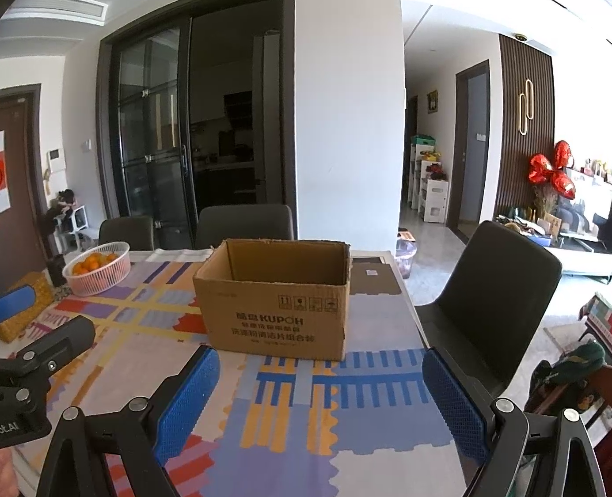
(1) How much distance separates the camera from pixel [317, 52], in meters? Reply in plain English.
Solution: Along the camera's viewing axis, pixel [317, 52] is 1.21 meters out.
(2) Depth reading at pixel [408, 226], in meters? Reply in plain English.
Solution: From where the picture was taken, pixel [408, 226] is about 3.33 meters away.
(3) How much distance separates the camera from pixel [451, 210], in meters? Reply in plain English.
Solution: Seen from the camera, pixel [451, 210] lies at a depth of 3.28 meters.
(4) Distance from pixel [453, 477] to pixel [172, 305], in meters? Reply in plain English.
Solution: The segment joining pixel [172, 305] and pixel [453, 477] has a length of 0.63 meters.
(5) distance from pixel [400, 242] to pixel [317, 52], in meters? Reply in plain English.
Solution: As the crow flies, pixel [400, 242] to pixel [317, 52] is 1.54 meters.
